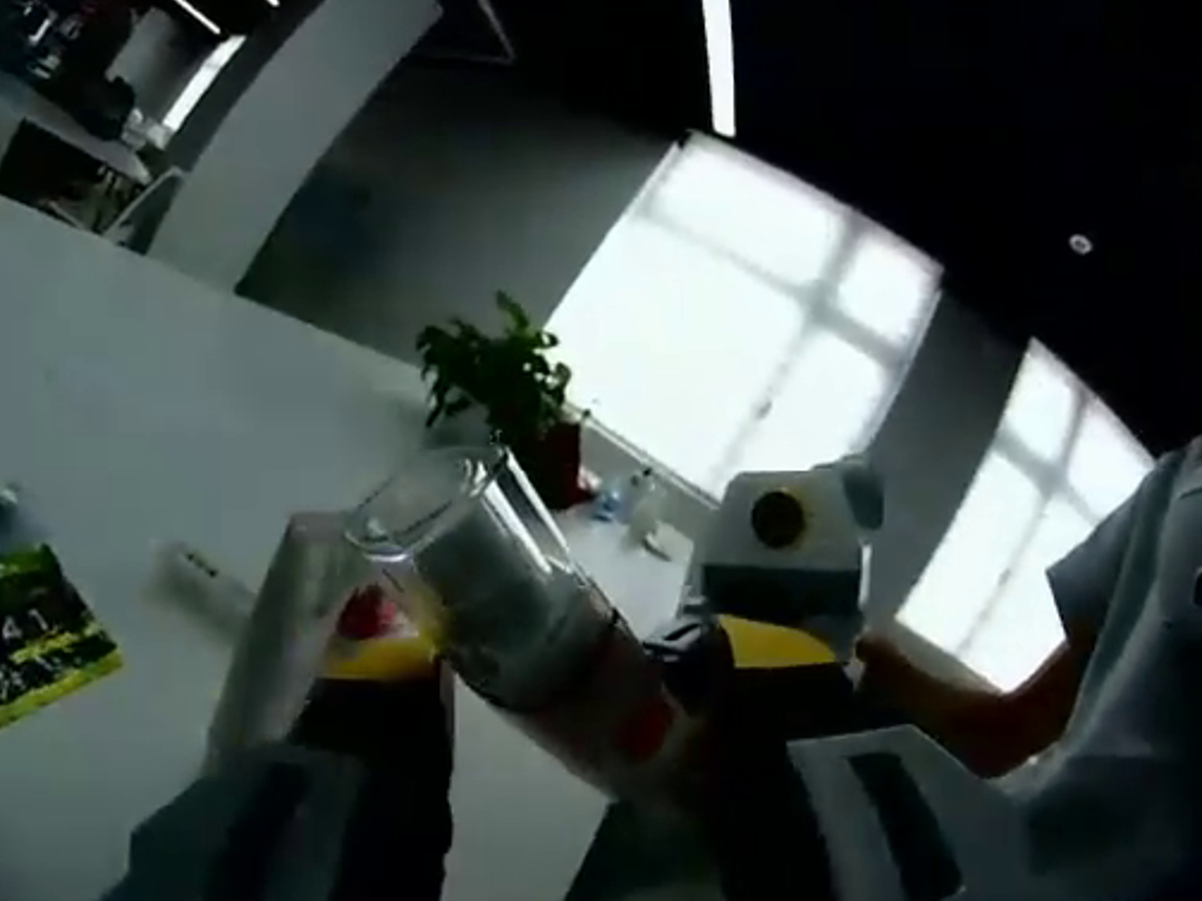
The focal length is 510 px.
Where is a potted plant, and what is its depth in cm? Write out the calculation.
Location: (500, 376)
Edges: (427, 418), (564, 394)
Apparent size = √((564 − 427)² + (418 − 394)²) = 139 px
Actual size ≈ 31.4 cm
Distance from the camera = focal length × actual size / apparent size = 510 × 31.4 / 139 = 115.2 cm
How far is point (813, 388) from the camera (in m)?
2.39
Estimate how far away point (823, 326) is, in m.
2.42
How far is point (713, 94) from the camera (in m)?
2.10
